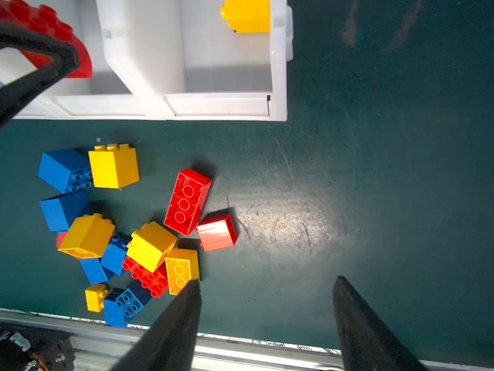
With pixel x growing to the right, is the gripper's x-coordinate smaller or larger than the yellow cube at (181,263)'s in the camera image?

larger

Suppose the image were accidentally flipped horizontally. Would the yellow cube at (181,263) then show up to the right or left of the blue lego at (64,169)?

left

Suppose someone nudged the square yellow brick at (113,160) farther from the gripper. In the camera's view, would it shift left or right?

left

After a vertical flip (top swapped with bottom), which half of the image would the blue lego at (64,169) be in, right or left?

left

